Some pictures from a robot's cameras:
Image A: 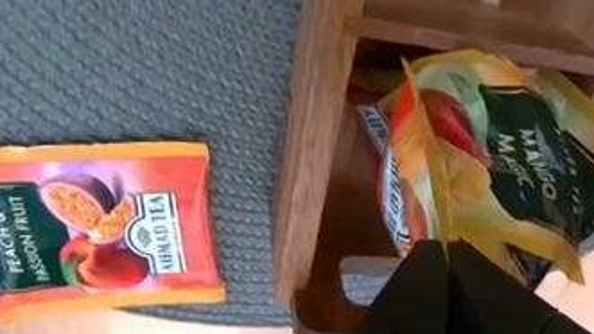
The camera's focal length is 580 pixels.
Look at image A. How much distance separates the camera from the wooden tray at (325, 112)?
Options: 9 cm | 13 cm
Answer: 13 cm
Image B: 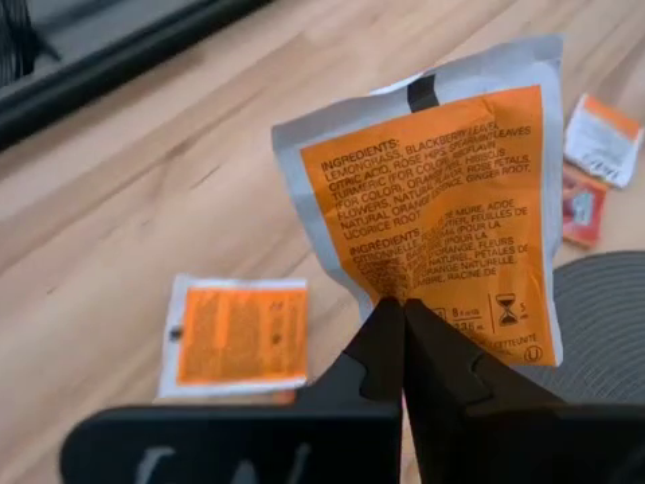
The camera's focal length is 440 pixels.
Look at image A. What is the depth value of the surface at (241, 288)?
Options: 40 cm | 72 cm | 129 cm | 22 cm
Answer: 22 cm
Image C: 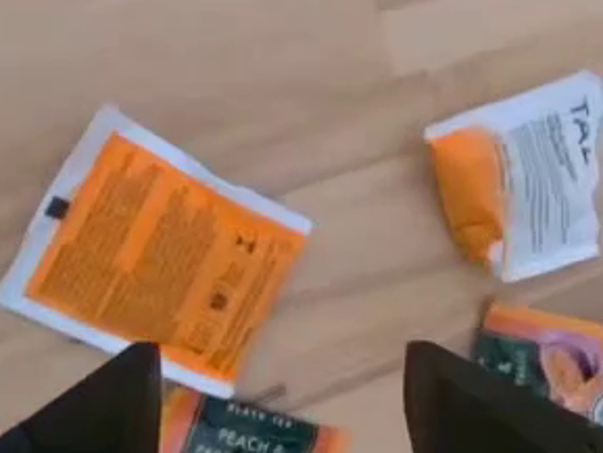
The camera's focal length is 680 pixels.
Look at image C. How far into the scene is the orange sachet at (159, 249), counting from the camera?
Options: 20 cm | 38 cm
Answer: 20 cm
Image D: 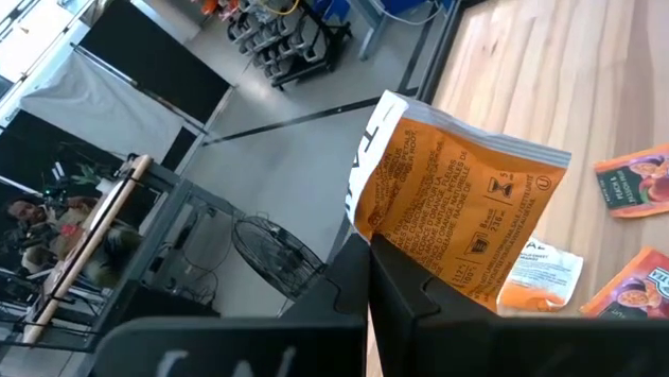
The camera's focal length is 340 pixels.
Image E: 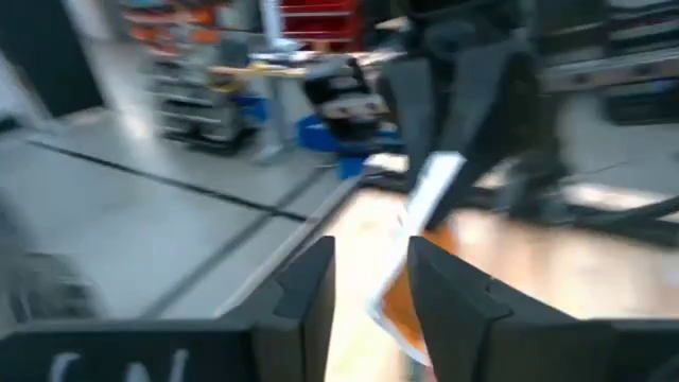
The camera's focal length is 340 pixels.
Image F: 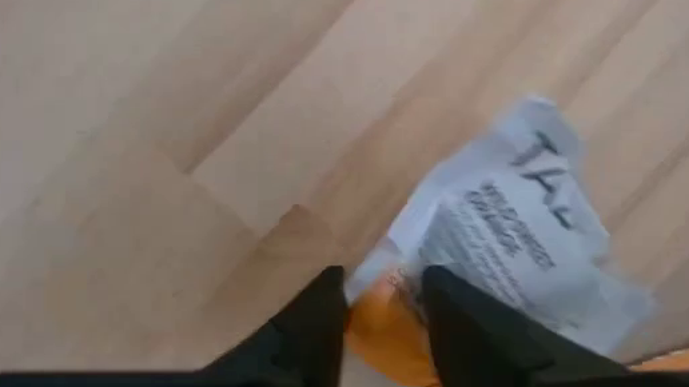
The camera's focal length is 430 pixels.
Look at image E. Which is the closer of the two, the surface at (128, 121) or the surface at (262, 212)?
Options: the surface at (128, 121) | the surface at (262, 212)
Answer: the surface at (262, 212)
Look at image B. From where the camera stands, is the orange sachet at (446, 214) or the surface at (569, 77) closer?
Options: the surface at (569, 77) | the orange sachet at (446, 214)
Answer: the orange sachet at (446, 214)
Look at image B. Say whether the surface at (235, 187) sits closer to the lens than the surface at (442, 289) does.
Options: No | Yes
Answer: No
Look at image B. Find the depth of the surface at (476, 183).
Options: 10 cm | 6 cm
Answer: 10 cm
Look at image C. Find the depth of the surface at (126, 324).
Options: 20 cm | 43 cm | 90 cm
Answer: 20 cm
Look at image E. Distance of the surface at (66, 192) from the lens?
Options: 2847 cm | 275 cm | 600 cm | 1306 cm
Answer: 275 cm
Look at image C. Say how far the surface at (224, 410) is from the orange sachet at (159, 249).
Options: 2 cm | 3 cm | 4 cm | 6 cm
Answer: 6 cm
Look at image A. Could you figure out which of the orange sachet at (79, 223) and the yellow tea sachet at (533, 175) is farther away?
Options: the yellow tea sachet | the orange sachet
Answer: the orange sachet
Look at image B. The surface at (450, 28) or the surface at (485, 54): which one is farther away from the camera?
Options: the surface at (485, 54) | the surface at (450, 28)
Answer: the surface at (450, 28)
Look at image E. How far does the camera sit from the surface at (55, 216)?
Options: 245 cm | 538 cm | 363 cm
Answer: 245 cm
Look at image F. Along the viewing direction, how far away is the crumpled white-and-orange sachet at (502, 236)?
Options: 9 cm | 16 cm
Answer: 9 cm
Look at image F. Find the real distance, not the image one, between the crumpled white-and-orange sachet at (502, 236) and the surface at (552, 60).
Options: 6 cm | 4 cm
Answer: 4 cm
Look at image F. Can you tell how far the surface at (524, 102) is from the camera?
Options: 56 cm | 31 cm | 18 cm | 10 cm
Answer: 10 cm
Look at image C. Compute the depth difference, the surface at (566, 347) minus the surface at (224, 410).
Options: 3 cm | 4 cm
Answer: 4 cm
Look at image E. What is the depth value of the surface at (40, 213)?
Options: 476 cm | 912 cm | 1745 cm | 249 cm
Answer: 249 cm
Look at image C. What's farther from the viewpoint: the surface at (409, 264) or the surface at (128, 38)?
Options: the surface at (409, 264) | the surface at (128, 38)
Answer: the surface at (409, 264)
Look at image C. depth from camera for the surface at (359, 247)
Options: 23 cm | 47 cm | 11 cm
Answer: 23 cm
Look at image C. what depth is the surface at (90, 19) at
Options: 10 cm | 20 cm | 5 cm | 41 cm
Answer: 20 cm
